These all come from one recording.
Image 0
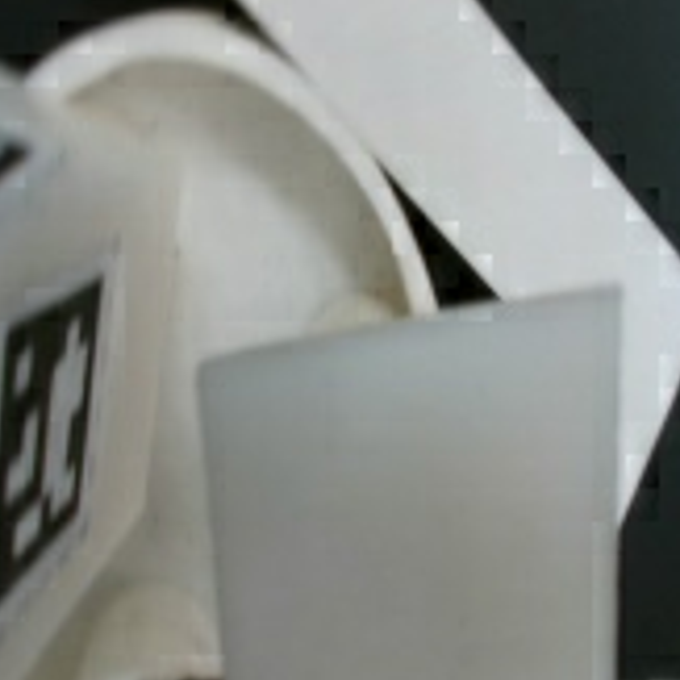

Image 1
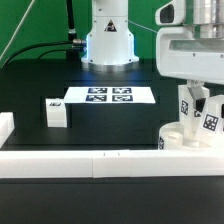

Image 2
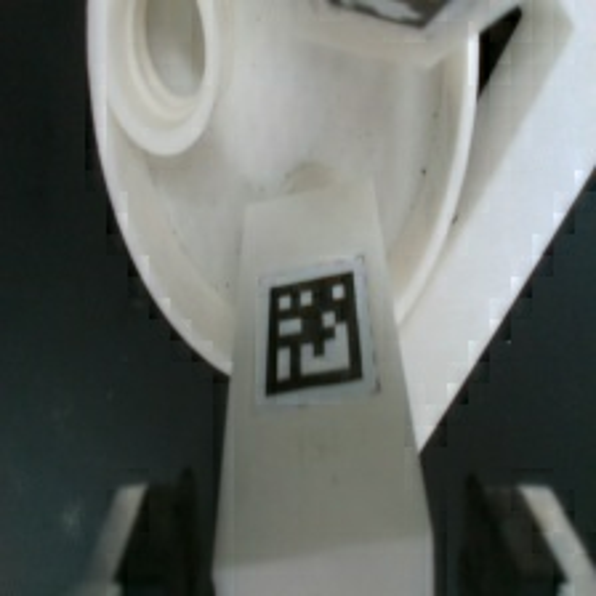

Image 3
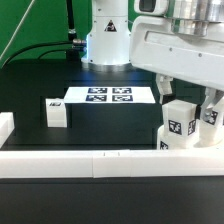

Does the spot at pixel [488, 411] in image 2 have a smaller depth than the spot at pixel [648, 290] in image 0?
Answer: no
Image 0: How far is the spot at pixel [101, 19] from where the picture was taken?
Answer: roughly 13.5 centimetres
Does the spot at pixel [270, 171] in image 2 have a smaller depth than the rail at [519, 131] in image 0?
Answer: no
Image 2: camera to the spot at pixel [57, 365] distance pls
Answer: roughly 16.5 centimetres
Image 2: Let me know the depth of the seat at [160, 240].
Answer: roughly 13.1 centimetres
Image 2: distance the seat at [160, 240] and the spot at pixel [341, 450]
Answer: roughly 7.9 centimetres
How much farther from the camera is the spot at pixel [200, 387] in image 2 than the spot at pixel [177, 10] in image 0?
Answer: 3.0 centimetres
